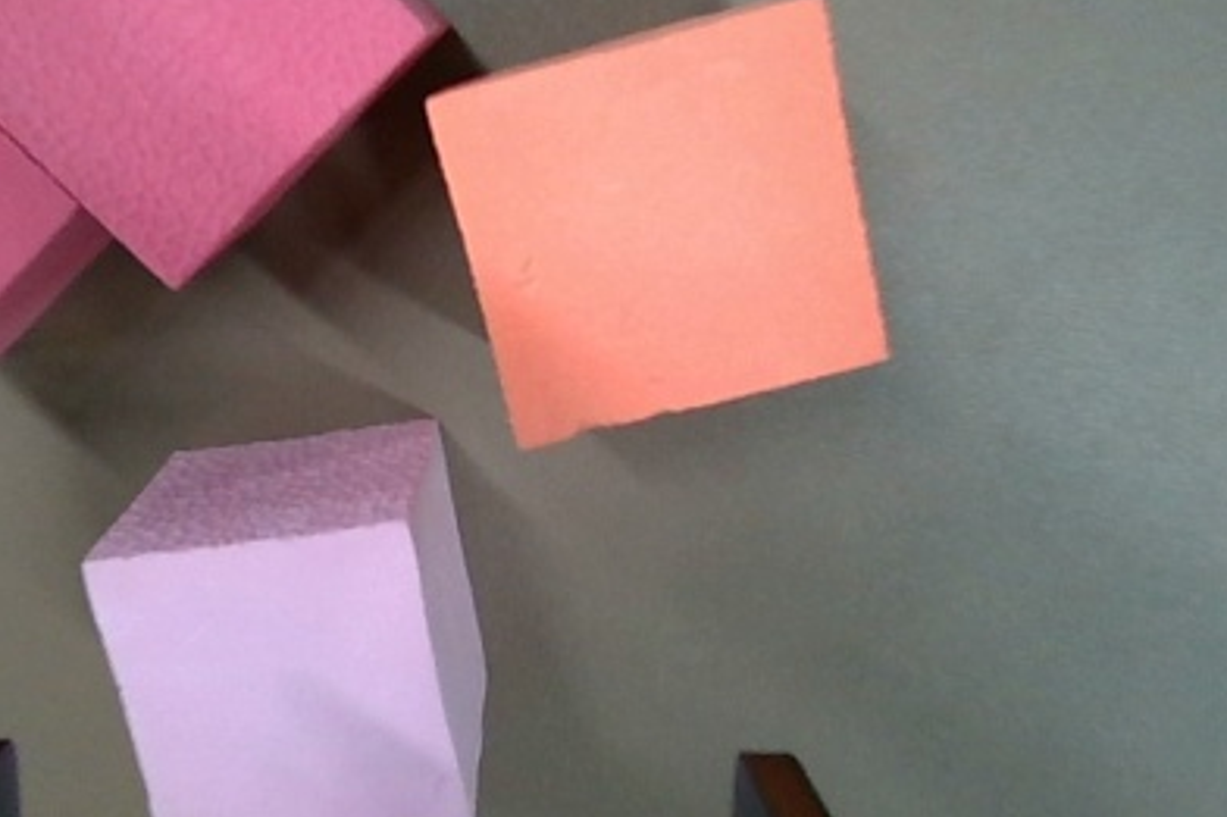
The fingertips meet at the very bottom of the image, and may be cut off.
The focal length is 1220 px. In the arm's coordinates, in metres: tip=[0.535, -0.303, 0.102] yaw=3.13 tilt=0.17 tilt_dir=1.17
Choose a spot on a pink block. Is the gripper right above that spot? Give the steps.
Pink block: at (280, 593)
Spot straight below the gripper: (412, 646)
Gap right in the picture ≈ -0.023 m
Gap up in the picture ≈ 0.010 m
Picture right, in the arm's axes = (cos(yaw), sin(yaw)) = (cos(3.13), sin(3.13)) = (-1.000, 0.012)
Picture up, in the arm's axes = (-sin(yaw), cos(yaw)) = (-0.012, -1.000)
Move = gap right · picture right + gap up · picture up = -0.023 · (-1.000, 0.012) + 0.010 · (-0.012, -1.000) = (0.023, -0.010) m
Target = tip + move = (0.535, -0.303) + (0.023, -0.010) = (0.558, -0.313) m
Distance to move = √(0.023² + (-0.010)²) = 0.025 m
Lined up (within 0.02 m)? 0.025 ≥ 0.02, so no
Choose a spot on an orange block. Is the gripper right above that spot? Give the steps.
Orange block: at (655, 201)
Spot straight below the gripper: (412, 646)
Gap right in the picture ≈ 0.040 m
Gap up in the picture ≈ 0.076 m
Picture right, in the arm's axes = (cos(yaw), sin(yaw)) = (cos(3.13), sin(3.13)) = (-1.000, 0.012)
Picture up, in the arm's axes = (-sin(yaw), cos(yaw)) = (-0.012, -1.000)
Move = gap right · picture right + gap up · picture up = 0.040 · (-1.000, 0.012) + 0.076 · (-0.012, -1.000) = (-0.041, -0.076) m
Target = tip + move = (0.535, -0.303) + (-0.041, -0.076) = (0.494, -0.379) m
Distance to move = √((-0.041)² + (-0.076)²) = 0.086 m
Lined up (within 0.02 m)? 0.086 ≥ 0.02, so no
